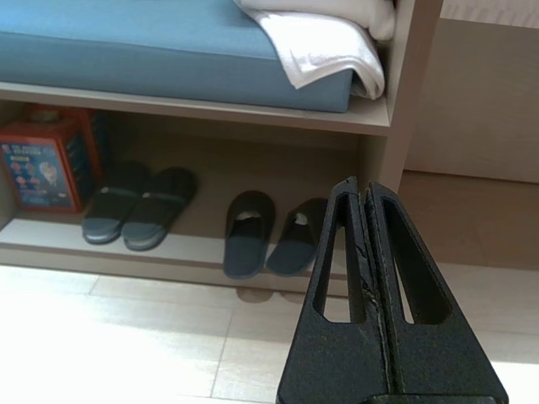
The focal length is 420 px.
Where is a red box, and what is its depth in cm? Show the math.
Pixel: (43, 150)
Edges: (35, 123), (55, 211)
Size in pixels = √((55 - 35)² + (211 - 123)²) = 90 px
Real size ≈ 20.1 cm
Depth = focal length · real size / size in pixels = 420 · 20.1 / 90 = 93.8 cm
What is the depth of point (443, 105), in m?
1.19
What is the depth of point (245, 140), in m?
1.25
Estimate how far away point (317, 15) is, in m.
0.71
